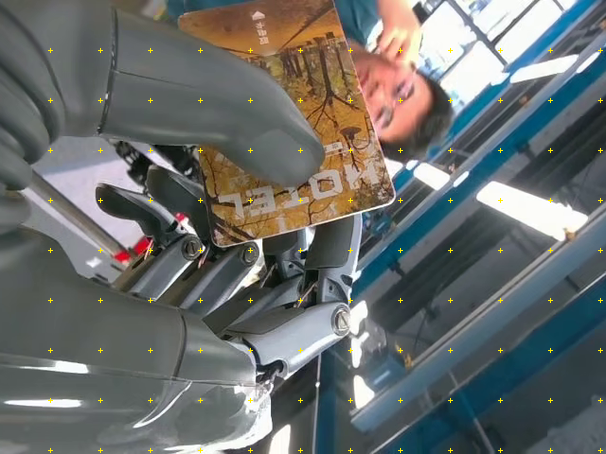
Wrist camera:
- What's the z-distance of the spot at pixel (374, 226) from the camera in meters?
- approx. 5.05 m
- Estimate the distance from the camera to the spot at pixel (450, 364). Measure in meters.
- approx. 2.48 m
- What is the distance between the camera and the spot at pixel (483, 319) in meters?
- approx. 2.41 m
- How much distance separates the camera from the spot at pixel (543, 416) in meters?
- approx. 1.97 m
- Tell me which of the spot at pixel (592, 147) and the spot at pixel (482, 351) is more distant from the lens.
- the spot at pixel (592, 147)
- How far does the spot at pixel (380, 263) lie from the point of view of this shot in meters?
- approx. 4.83 m
